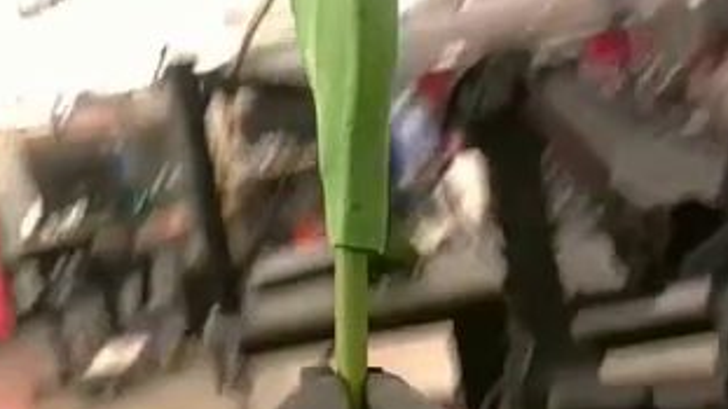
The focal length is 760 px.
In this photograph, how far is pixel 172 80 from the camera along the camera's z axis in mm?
1075

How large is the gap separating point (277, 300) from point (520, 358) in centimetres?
59.7

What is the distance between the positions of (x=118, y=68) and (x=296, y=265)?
3.29m

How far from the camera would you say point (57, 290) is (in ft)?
13.84

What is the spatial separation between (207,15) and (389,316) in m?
3.45

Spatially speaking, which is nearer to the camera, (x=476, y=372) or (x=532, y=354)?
(x=532, y=354)

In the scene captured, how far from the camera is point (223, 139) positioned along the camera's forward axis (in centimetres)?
111.0

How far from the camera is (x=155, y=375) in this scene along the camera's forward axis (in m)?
4.15

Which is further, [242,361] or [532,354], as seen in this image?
[242,361]

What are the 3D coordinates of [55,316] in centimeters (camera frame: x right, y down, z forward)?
(-180.5, 65.1, 422.4)

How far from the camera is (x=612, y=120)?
48.9cm

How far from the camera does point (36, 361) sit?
4.46 meters

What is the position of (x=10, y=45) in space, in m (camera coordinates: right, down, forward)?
(-1.933, -0.871, 4.038)

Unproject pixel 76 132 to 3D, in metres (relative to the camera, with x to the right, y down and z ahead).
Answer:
(-1.616, -0.407, 4.148)

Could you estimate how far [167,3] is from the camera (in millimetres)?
4138

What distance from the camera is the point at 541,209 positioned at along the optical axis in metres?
0.63

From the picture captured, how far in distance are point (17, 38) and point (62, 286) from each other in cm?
139.7

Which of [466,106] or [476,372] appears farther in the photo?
[476,372]

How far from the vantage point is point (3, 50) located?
403.7 centimetres

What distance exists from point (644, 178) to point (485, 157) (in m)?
0.20

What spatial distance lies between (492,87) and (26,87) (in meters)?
4.07
